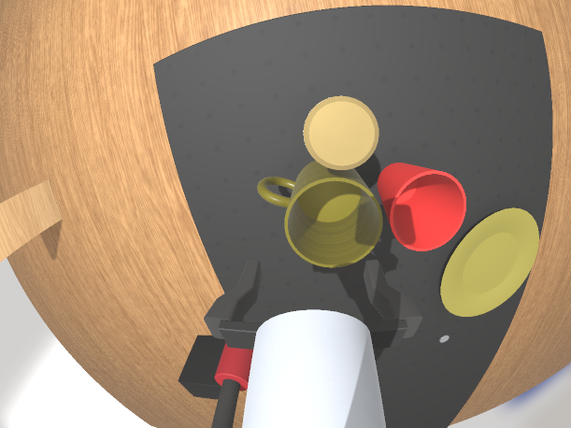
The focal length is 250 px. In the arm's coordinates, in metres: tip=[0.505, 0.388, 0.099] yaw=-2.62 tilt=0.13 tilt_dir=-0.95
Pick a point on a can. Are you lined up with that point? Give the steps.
Can: at (341, 133)
Going straight down, the gripper lands at: (314, 194)
Error right in the image: about 0.019 m
Error up in the image: about 0.086 m
Image right, in the arm's axes = (cos(yaw), sin(yaw)) = (cos(-2.62), sin(-2.62)) = (-0.867, -0.498)
Image up, in the arm's axes = (-sin(yaw), cos(yaw)) = (0.498, -0.867)
Move = error right * image right + error up * image up = 0.019 * (-0.867, -0.498) + 0.086 * (0.498, -0.867) = (0.026, -0.084) m
New position = tip + move = (0.505, 0.388) + (0.026, -0.084) = (0.531, 0.304) m
Length of the move = sqrt(0.026^2 + (-0.084)^2) = 0.088 m
Lined up (within 0.02 m)? 0.088 >= 0.02, so no
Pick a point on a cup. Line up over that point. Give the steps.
Cup: at (421, 205)
Going straight down, the gripper lands at: (314, 194)
Error right in the image: about 0.134 m
Error up in the image: about -0.002 m
Image right, in the arm's axes = (cos(yaw), sin(yaw)) = (cos(-2.62), sin(-2.62)) = (-0.867, -0.498)
Image up, in the arm's axes = (-sin(yaw), cos(yaw)) = (0.498, -0.867)
Move = error right * image right + error up * image up = 0.134 * (-0.867, -0.498) + (-0.002) * (0.498, -0.867) = (-0.117, -0.065) m
New position = tip + move = (0.505, 0.388) + (-0.117, -0.065) = (0.388, 0.323) m
Length of the move = sqrt((-0.117)^2 + (-0.065)^2) = 0.134 m
Lined up already (within 0.02 m)? 0.134 >= 0.02, so no
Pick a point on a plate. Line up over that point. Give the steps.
Plate: at (490, 263)
Going straight down, the gripper lands at: (314, 194)
Error right in the image: about 0.314 m
Error up in the image: about -0.117 m
Image right, in the arm's axes = (cos(yaw), sin(yaw)) = (cos(-2.62), sin(-2.62)) = (-0.867, -0.498)
Image up, in the arm's axes = (-sin(yaw), cos(yaw)) = (0.498, -0.867)
Move = error right * image right + error up * image up = 0.314 * (-0.867, -0.498) + (-0.117) * (0.498, -0.867) = (-0.331, -0.055) m
New position = tip + move = (0.505, 0.388) + (-0.331, -0.055) = (0.174, 0.333) m
Length of the move = sqrt((-0.331)^2 + (-0.055)^2) = 0.336 m
Lined up already (within 0.02 m)? 0.336 >= 0.02, so no
